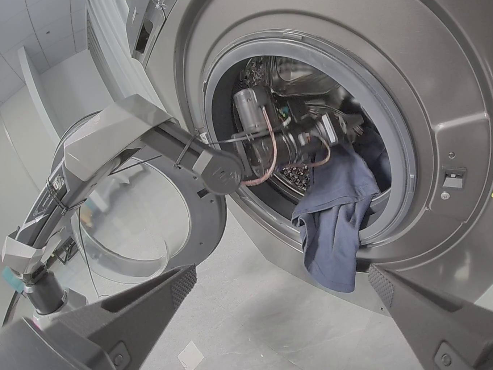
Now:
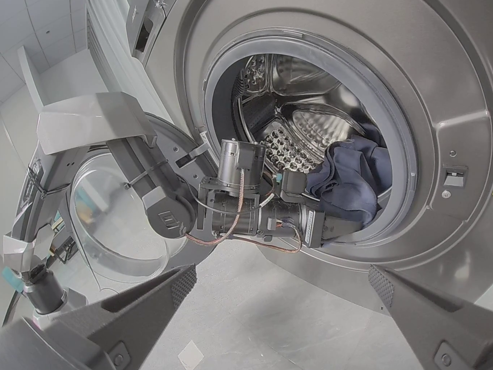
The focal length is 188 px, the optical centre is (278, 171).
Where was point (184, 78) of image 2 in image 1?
[184, 79]
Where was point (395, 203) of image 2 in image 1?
[394, 204]
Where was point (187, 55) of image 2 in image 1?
[187, 57]
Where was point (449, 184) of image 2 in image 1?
[448, 186]
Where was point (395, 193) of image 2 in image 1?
[394, 194]
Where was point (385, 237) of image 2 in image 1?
[385, 238]
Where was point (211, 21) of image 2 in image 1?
[211, 23]
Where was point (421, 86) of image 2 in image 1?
[419, 87]
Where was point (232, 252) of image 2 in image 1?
[232, 253]
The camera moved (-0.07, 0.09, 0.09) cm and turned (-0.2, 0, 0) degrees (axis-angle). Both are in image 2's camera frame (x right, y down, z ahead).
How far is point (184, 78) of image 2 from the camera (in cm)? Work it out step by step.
Match in image 1: (184, 79)
Lens distortion: too large to triangulate
Depth by eye ≈ 27.9 cm
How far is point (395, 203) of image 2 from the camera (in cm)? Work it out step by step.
Match in image 1: (394, 204)
Lens distortion: too large to triangulate
Depth by eye ≈ 17.7 cm
